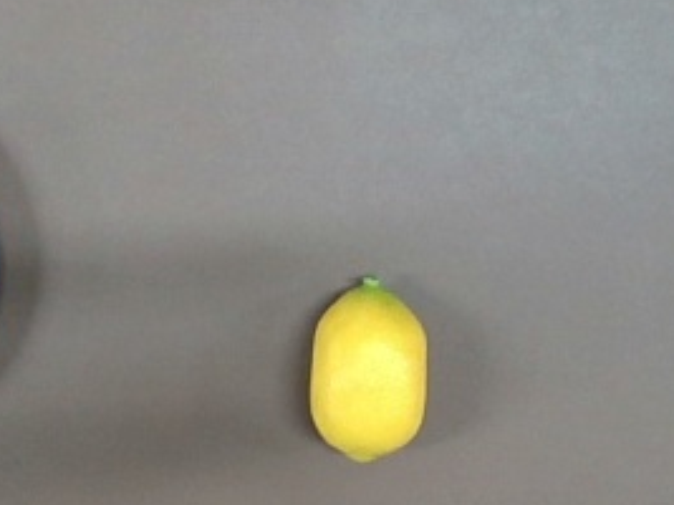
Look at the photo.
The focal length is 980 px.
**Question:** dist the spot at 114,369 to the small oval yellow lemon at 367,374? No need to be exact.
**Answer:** 15 centimeters

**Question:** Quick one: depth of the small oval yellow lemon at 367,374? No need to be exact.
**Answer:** 47 centimeters

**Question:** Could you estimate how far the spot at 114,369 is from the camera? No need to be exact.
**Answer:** 53 centimeters

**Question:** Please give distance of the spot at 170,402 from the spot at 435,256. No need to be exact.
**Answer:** 16 centimeters

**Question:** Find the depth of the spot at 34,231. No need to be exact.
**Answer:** 52 centimeters

